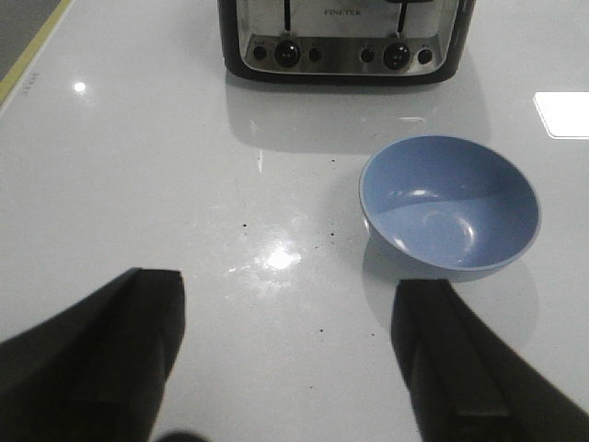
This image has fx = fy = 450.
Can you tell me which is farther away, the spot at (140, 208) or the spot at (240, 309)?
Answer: spot at (140, 208)
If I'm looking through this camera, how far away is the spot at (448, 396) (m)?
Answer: 0.07
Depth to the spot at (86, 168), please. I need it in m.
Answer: 0.45
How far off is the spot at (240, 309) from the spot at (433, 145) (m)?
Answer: 0.21
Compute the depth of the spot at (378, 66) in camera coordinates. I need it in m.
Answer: 0.48
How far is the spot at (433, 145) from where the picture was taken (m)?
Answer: 0.39
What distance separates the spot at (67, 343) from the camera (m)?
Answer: 0.08
